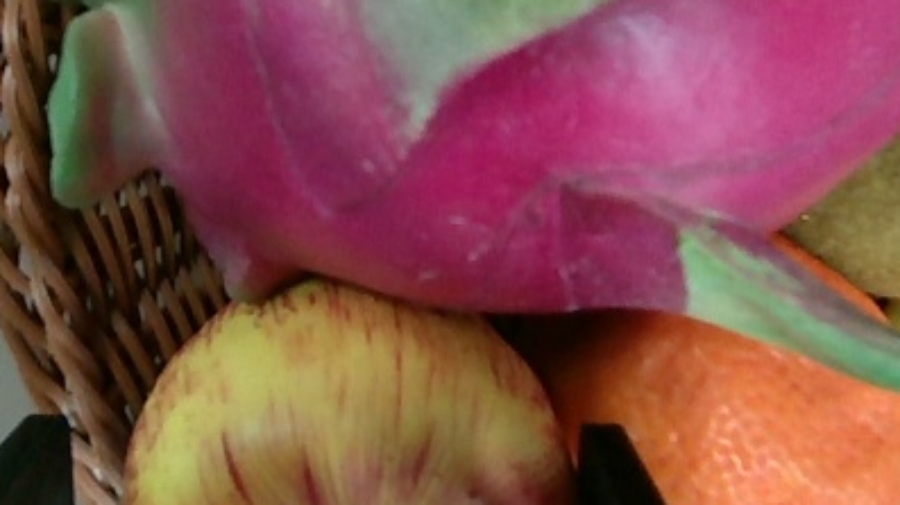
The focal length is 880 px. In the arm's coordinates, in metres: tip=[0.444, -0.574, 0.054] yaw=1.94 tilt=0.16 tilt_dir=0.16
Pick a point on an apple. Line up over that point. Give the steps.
Apple: pixel (352, 501)
Where the gripper would land: (326, 475)
Error right in the picture: about 0.008 m
Error up in the picture: about 0.025 m, ignoring height (the point only appears below the landing spot because of the viewpoint)
Picture right, in the arm's axes = (cos(yaw), sin(yaw)) = (cos(1.94), sin(1.94)) = (-0.361, 0.933)
Picture up, in the arm's axes = (-sin(yaw), cos(yaw)) = (-0.933, -0.361)
Move = error right * picture right + error up * picture up = 0.008 * (-0.361, 0.933) + 0.025 * (-0.933, -0.361) = (-0.026, -0.002) m
Goal = tip + move = (0.444, -0.574) + (-0.026, -0.002) = (0.418, -0.576) m
Length of the move = sqrt((-0.026)^2 + (-0.002)^2) = 0.026 m
Lined up before the move (within 0.02 m)? 0.026 >= 0.02, so no
